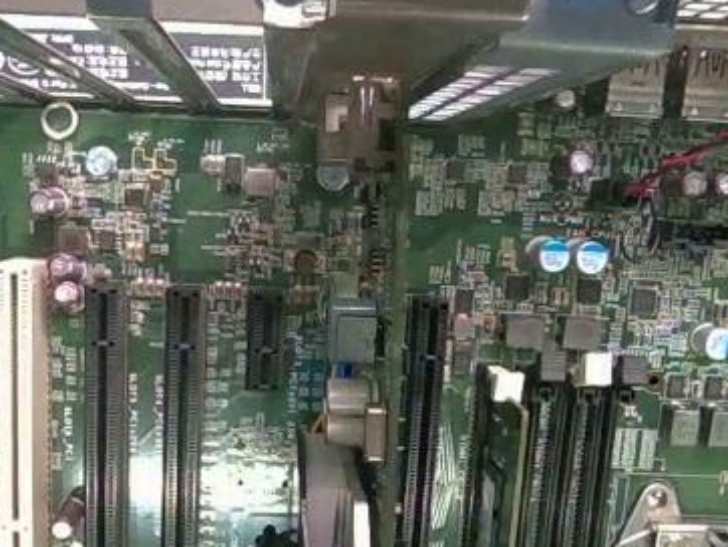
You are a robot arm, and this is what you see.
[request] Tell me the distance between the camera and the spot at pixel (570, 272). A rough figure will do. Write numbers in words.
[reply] twenty-one centimetres
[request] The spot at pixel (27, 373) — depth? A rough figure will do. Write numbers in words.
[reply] nineteen centimetres
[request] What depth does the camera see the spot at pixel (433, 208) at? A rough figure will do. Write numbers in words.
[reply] twenty-one centimetres
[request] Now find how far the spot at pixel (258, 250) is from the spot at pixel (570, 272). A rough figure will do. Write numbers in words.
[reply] eight centimetres
